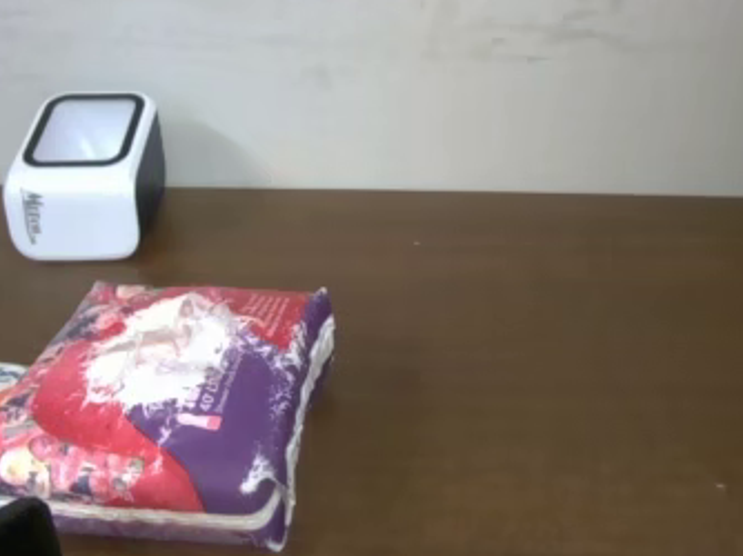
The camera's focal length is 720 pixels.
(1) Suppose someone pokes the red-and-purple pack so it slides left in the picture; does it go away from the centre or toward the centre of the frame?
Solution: away from the centre
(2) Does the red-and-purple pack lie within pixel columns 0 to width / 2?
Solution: yes
